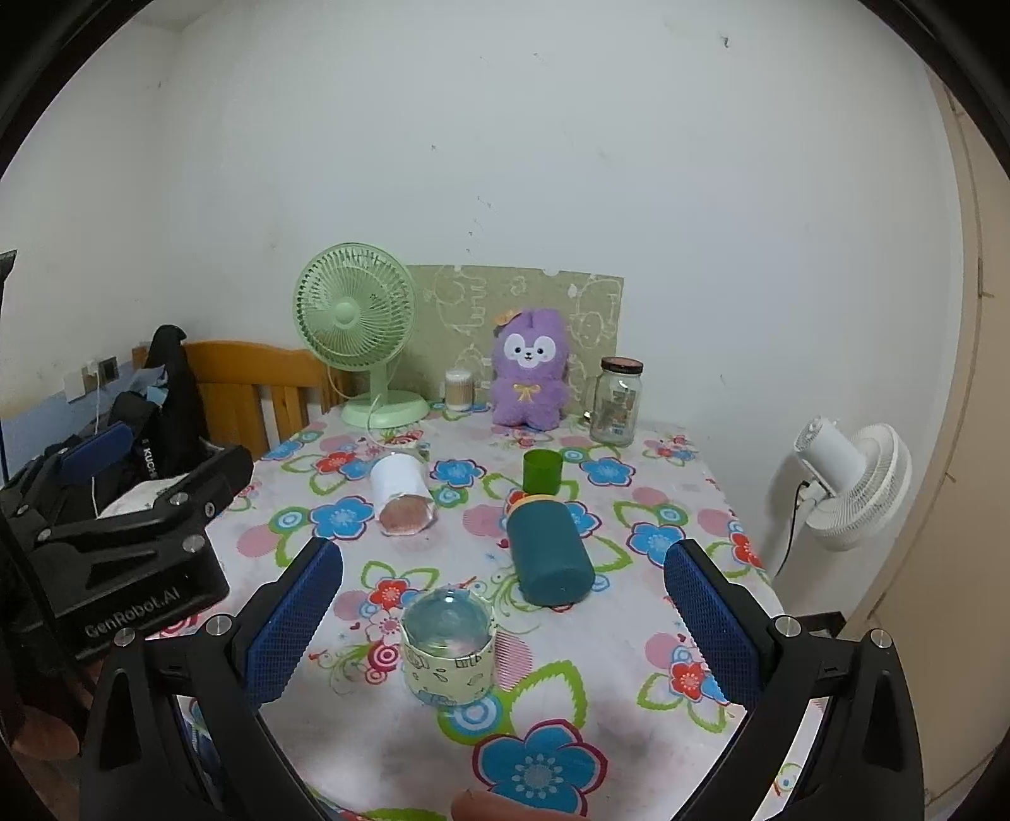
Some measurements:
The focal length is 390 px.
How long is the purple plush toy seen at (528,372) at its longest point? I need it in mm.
227
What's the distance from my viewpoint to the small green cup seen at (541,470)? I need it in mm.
487
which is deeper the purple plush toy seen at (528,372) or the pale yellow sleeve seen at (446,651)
purple plush toy
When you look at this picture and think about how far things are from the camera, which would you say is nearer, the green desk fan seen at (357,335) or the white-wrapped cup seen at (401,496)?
white-wrapped cup
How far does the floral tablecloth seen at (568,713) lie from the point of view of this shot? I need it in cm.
22.3
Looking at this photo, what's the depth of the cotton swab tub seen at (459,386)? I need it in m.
0.767
